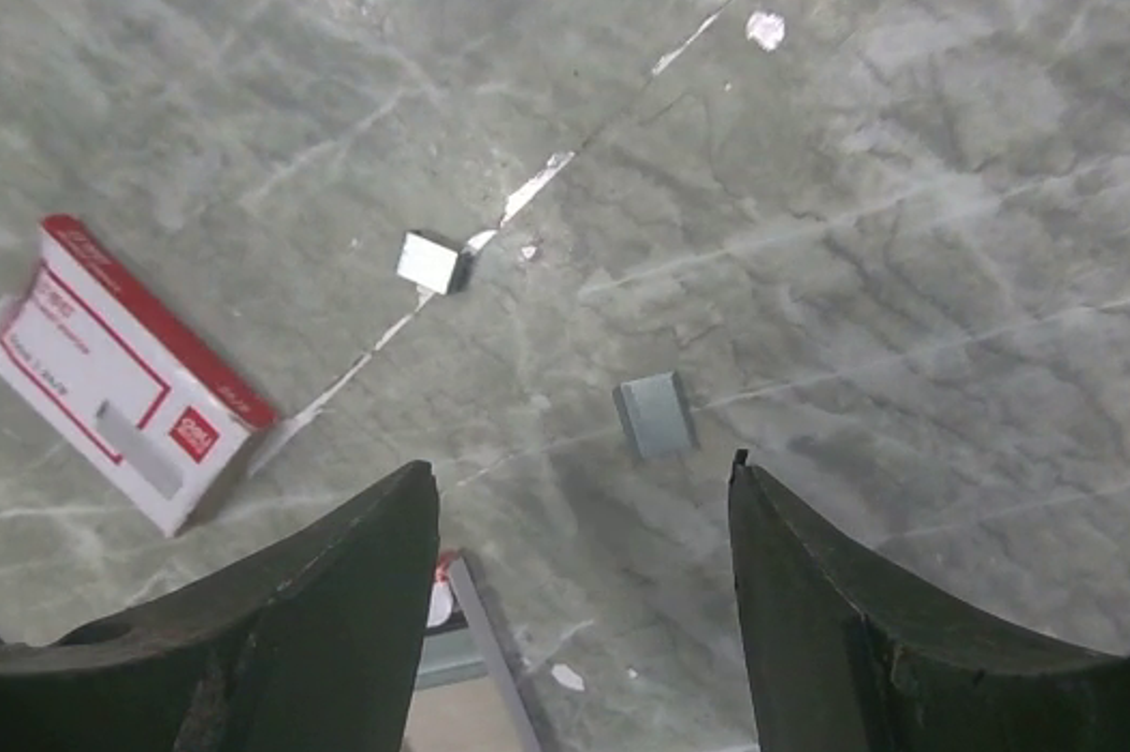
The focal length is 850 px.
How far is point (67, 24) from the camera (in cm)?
18.4
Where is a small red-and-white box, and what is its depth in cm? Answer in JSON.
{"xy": [87, 342], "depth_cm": 18.9}
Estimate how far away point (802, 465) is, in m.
0.168
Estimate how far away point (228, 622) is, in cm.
7.9
